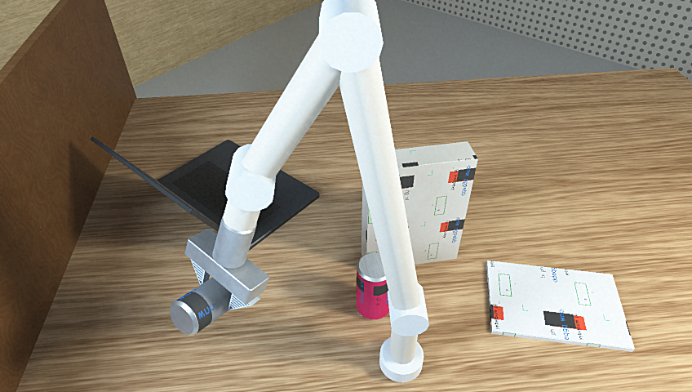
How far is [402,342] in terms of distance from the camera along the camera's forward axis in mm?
785

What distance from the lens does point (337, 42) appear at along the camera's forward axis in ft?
1.43

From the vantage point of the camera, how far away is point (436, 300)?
3.171 feet

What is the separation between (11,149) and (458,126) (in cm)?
104.6

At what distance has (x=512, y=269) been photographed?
39.74 inches

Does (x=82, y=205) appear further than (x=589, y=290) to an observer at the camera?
Yes

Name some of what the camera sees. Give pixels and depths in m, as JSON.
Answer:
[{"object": "book", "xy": [556, 305], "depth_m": 0.943}, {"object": "box", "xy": [430, 199], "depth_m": 0.912}, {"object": "can", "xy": [371, 287], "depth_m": 0.866}]

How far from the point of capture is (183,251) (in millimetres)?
1065

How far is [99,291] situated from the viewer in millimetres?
989

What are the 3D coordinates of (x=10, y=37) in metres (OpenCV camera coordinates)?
(-1.550, -0.733, 2.305)

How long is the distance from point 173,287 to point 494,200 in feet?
2.41

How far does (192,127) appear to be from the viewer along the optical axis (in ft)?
4.61

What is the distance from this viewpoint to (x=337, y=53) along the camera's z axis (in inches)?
17.47

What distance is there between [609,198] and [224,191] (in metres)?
0.91

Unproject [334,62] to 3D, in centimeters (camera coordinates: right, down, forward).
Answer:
(-1.0, -12.0, 45.0)

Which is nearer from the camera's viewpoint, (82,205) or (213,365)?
(213,365)

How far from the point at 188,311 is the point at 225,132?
0.81 m

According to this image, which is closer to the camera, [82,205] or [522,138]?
[82,205]
